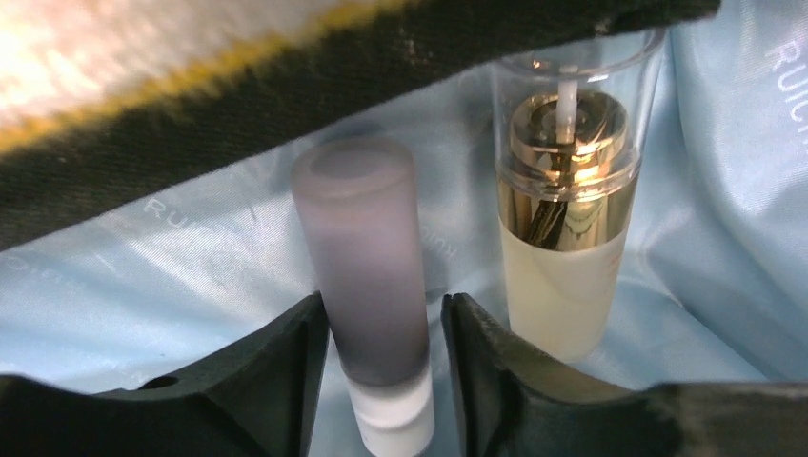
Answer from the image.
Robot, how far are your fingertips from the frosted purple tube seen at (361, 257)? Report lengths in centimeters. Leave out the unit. 5.2
